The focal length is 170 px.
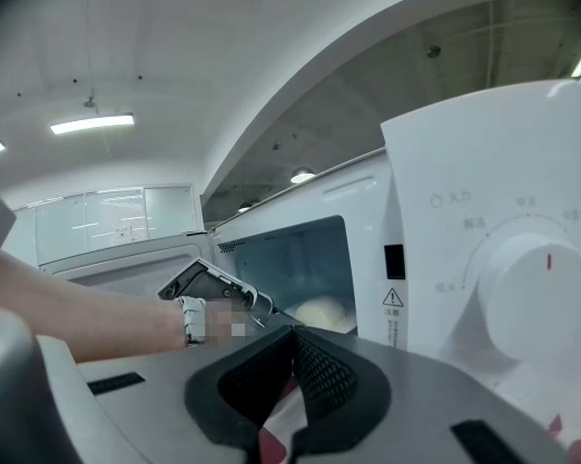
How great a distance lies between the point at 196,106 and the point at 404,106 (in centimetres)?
408.6

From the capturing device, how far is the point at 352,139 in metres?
4.094

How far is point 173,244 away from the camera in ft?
0.898

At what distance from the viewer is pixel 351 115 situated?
3.134m

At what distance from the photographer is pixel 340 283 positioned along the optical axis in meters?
0.423

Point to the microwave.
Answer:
[292,354]

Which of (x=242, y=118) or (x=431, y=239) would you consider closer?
(x=431, y=239)

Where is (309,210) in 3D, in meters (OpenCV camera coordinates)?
(0.016, -0.018, 0.141)

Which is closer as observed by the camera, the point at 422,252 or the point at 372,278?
the point at 422,252

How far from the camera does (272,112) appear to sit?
1.421 meters

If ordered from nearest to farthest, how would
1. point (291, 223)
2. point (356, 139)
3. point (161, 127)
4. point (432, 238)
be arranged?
1. point (432, 238)
2. point (291, 223)
3. point (161, 127)
4. point (356, 139)

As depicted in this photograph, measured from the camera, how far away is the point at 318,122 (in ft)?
10.845

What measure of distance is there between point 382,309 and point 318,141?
4548mm

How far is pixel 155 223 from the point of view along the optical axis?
2.642 metres

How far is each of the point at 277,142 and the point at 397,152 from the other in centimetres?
411.6

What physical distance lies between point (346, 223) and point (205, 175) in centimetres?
345.9

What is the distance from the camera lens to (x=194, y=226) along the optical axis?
3063mm

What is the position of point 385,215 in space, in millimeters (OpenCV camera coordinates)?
(59, -11, 96)
